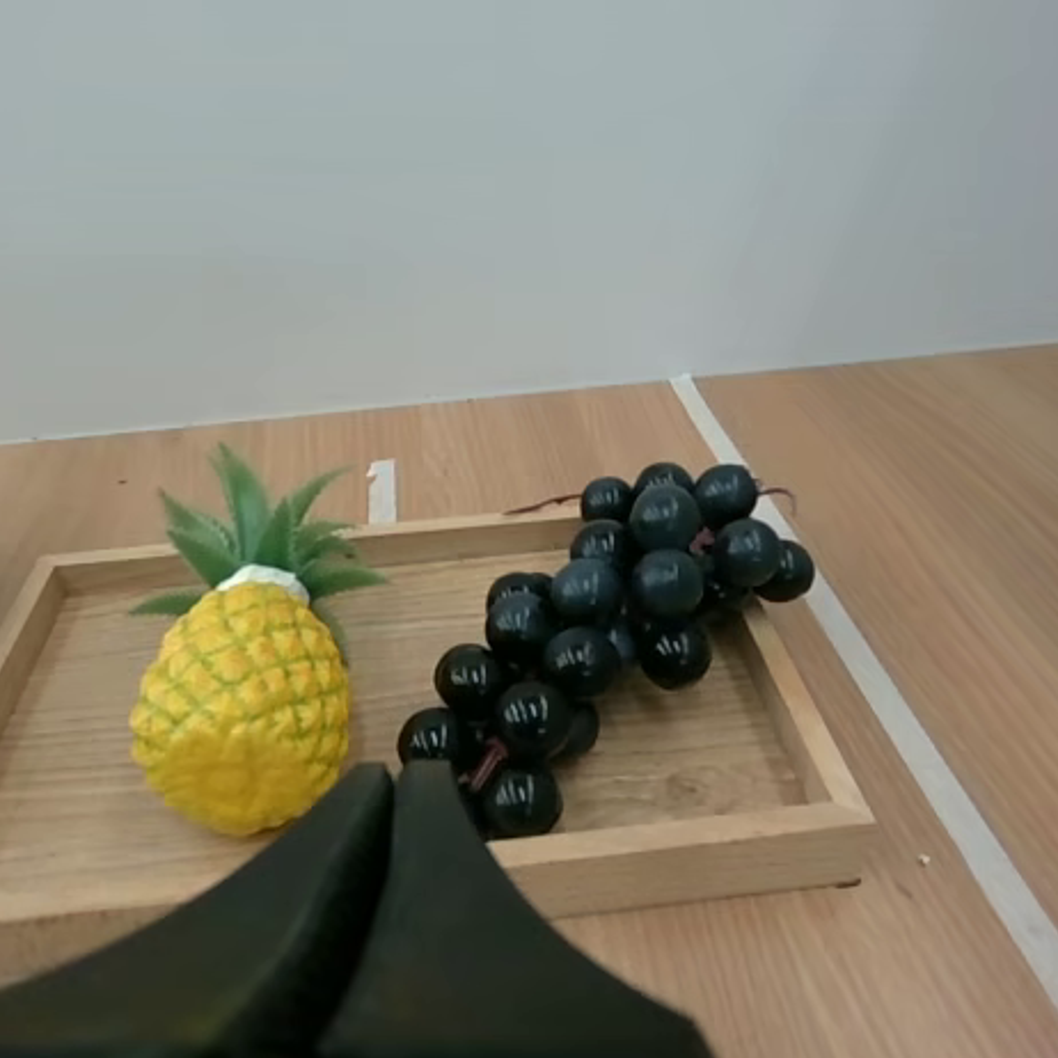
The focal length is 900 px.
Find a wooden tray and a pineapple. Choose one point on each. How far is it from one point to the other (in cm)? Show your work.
Wooden tray: pixel (28, 848), depth ≈ 25.3 cm
Pineapple: pixel (237, 722), depth ≈ 21.9 cm
Gap across the image ≈ 8.2 cm
Depth gap = 25.3 - 21.9 = 3.4 cm
Total distance = √(gap across the image² + depth gap²) = √(8.2² + 3.4²) = 8.9 cm
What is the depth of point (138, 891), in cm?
22.3
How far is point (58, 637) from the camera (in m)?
0.328
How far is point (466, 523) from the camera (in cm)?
34.8
